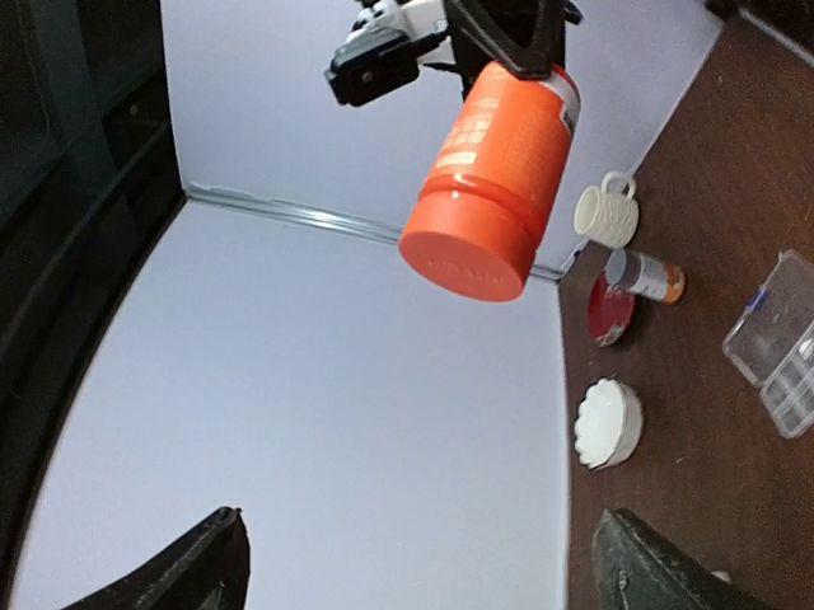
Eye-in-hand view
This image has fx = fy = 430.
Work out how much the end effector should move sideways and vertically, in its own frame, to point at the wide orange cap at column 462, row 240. 1.3 centimetres to the right, 5.2 centimetres up
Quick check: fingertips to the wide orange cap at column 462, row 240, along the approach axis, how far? ~7.8 centimetres
